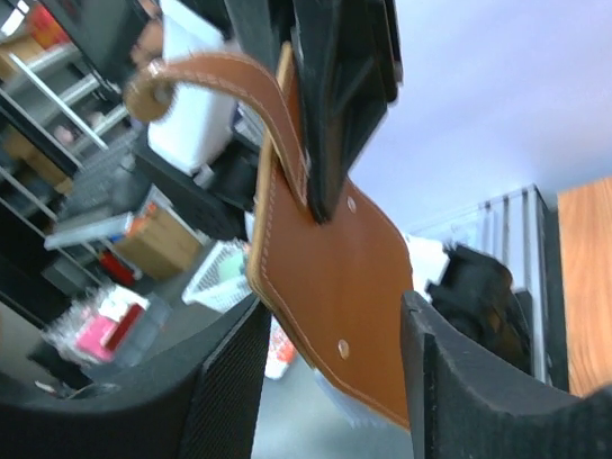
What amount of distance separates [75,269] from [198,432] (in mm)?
5090

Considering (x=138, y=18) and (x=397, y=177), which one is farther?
(x=397, y=177)

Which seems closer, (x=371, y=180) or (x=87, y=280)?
(x=371, y=180)

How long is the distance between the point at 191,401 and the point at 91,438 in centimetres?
3.0

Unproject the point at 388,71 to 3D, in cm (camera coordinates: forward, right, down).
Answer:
(21.3, 3.7, -7.0)

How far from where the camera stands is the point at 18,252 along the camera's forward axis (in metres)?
4.318

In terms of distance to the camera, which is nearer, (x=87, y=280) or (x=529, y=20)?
(x=529, y=20)

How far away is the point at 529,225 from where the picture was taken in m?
0.642

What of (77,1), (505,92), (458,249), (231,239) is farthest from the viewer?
(77,1)

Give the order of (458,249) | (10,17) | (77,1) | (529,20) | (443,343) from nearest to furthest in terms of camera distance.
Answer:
(443,343) < (458,249) < (529,20) < (77,1) < (10,17)

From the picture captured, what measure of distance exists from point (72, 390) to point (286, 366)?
3.683 meters

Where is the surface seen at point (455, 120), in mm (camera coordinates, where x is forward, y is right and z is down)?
(673, 213, -155)

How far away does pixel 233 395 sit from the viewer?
106 mm

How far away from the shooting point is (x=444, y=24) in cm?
59.7

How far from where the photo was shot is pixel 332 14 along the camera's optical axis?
0.566 feet

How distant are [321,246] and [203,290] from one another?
2.871 feet

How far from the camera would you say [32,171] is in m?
4.478

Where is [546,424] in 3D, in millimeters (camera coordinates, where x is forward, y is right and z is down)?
(42, 22, 18)

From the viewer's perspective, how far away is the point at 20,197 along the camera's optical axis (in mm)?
4440

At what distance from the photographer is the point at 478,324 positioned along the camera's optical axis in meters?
0.411

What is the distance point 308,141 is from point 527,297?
1.533 feet

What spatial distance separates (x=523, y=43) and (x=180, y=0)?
1.441ft

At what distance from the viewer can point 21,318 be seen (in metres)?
3.948
